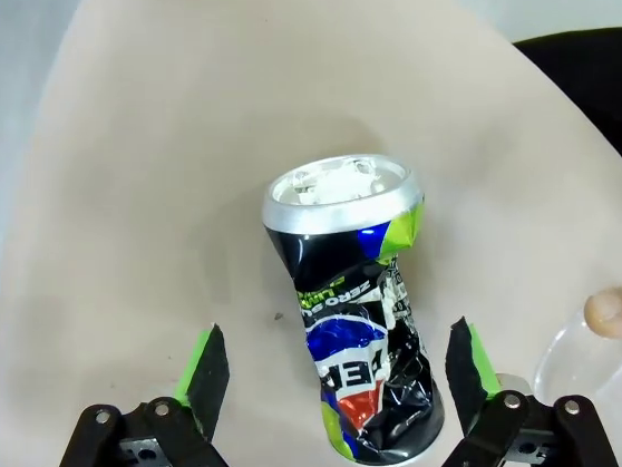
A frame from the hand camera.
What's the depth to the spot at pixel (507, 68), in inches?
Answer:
Around 5.3 inches.
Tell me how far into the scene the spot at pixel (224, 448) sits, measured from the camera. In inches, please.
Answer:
Around 7.8 inches.
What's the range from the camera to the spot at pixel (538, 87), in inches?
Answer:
Around 5.5 inches.
